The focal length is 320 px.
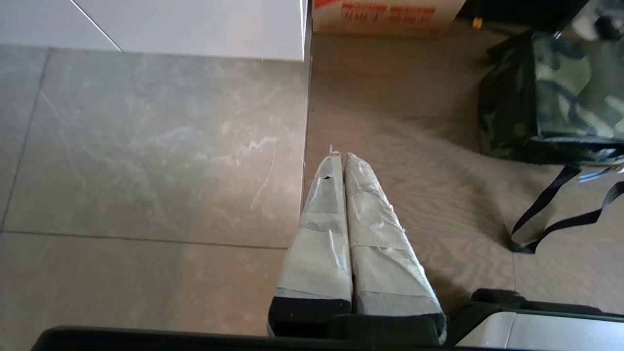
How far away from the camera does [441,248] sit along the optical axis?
64.2 centimetres

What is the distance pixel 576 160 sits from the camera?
0.556m

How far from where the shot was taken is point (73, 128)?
68.3 centimetres

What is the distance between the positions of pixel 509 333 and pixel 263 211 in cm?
45.2

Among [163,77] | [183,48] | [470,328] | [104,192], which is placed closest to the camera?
[470,328]

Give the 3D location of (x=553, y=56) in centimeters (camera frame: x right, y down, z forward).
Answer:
(41.4, -21.4, 54.0)

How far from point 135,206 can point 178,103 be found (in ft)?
0.794

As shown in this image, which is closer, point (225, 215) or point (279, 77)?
point (225, 215)

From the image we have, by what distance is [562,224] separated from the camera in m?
0.645

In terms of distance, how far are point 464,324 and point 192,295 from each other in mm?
482

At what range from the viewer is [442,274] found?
2.072ft

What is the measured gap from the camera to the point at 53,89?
703mm

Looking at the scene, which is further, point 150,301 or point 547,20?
point 547,20

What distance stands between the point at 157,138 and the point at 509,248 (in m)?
0.778

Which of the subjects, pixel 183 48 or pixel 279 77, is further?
pixel 279 77

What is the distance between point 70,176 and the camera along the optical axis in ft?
2.167

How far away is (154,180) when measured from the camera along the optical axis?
2.163 feet

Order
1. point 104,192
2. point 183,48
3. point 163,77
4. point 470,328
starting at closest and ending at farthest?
point 470,328 → point 183,48 → point 104,192 → point 163,77

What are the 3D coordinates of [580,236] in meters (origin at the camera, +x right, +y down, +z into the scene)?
(0.554, 0.117, 0.649)

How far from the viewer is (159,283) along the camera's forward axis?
2.018ft

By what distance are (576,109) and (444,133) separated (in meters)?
0.228

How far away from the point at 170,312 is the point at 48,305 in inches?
9.62

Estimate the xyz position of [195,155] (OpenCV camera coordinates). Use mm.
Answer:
(-255, -54, 672)
